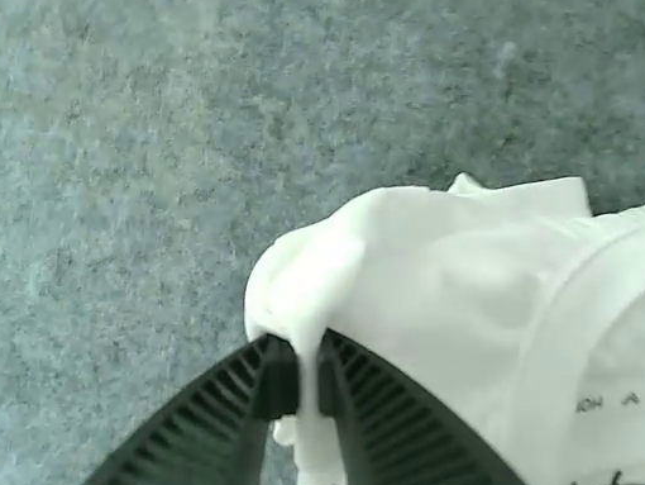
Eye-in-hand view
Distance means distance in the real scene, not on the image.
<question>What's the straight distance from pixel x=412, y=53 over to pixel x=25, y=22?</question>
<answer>Estimated: 0.159 m.</answer>
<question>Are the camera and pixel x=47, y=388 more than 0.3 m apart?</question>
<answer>No</answer>
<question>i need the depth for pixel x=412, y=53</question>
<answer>I'd say 0.229 m.</answer>
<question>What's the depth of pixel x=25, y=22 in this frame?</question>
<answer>0.239 m, roughly.</answer>
